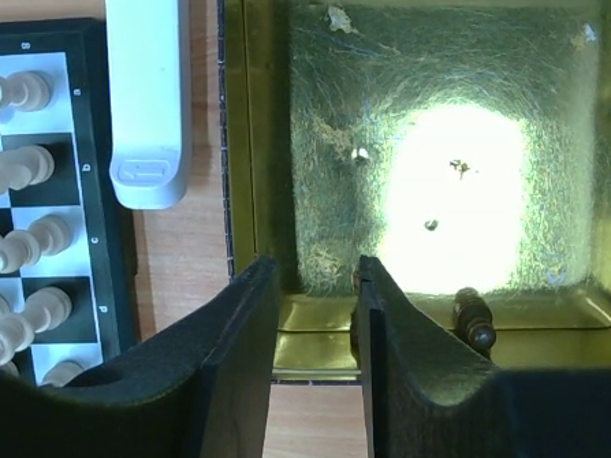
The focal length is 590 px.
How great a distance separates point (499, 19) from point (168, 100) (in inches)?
5.49

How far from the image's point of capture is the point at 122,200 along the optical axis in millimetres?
244

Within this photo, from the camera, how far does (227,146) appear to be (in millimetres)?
209

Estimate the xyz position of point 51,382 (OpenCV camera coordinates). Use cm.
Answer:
(-11.2, 6.8, 27.1)

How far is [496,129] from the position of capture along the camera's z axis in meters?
0.244

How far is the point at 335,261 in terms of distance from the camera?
0.265 meters

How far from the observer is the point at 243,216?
0.228 metres

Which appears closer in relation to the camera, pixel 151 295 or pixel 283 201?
pixel 283 201

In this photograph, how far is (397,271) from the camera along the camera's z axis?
10.37 inches

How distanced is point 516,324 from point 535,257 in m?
0.031

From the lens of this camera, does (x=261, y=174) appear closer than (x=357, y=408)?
Yes

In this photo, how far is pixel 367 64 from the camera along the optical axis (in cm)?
24.3

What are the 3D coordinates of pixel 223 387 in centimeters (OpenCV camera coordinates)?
(-1.1, 2.2, 8.4)

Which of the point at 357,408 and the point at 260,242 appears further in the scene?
the point at 357,408

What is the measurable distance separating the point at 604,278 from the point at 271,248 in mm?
149

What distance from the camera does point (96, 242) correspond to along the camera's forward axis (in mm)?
261

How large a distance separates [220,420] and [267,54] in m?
0.191

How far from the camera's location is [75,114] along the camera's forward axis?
0.248 metres

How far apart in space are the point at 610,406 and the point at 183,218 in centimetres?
25.1

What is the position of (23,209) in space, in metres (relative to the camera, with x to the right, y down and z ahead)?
(-0.121, -0.009, 0.260)

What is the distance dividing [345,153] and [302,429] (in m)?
0.136
